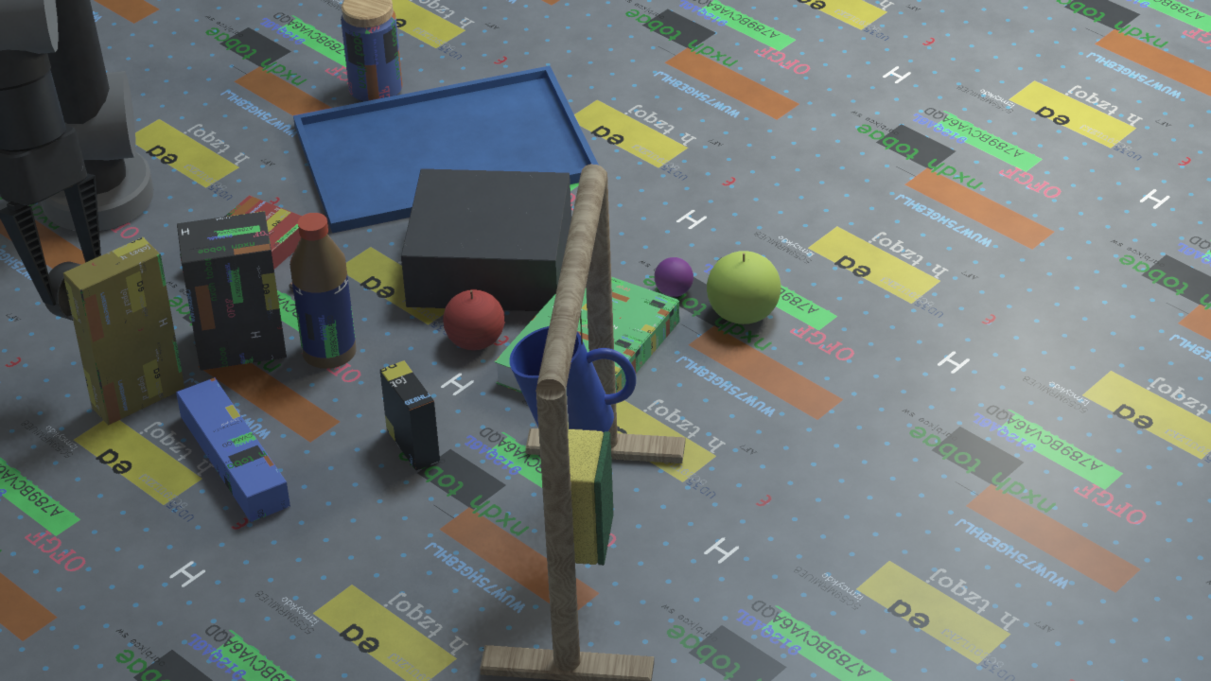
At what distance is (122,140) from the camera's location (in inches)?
116.41

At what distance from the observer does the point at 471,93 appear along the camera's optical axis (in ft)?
10.484

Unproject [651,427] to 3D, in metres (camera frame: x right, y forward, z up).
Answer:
(0.047, 2.747, -0.089)

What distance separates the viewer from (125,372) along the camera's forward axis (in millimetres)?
2749

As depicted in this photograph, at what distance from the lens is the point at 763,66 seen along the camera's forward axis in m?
3.224

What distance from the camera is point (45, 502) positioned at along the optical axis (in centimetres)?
269.0

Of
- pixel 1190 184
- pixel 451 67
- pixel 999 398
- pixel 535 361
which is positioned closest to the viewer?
pixel 535 361

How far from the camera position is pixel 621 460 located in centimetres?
271.1

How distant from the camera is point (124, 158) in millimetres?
2994

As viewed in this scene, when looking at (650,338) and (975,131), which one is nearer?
(650,338)

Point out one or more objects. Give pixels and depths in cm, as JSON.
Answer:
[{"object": "box", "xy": [486, 236], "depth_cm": 287.5}, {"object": "jar", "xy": [371, 48], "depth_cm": 313.2}]

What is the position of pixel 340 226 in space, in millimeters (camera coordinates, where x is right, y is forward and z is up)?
(-298, 3002, 128)

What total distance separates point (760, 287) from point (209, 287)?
1.886ft

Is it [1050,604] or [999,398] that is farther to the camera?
[999,398]

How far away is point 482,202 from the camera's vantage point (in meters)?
2.921

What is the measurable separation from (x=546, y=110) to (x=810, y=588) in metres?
0.830

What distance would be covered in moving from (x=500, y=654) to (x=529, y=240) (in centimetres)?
54.4

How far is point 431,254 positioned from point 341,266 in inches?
5.07
